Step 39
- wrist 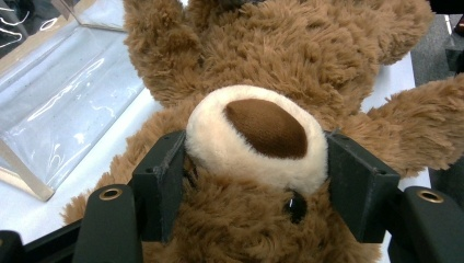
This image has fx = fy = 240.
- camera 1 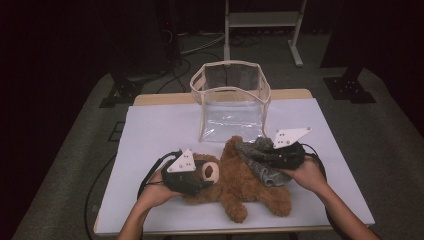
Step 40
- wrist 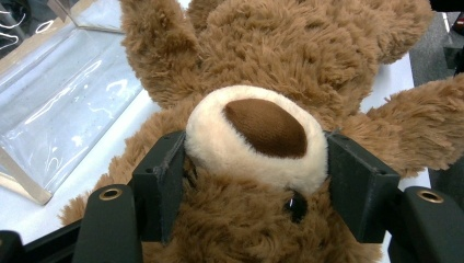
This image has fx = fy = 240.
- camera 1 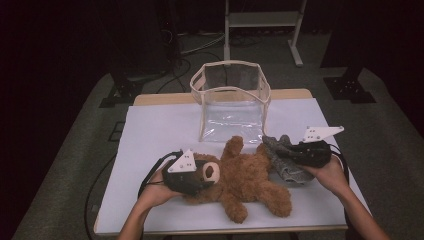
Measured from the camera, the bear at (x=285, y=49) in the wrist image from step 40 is 16 cm away.
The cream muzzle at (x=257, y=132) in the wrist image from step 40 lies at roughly 10 cm from the camera.
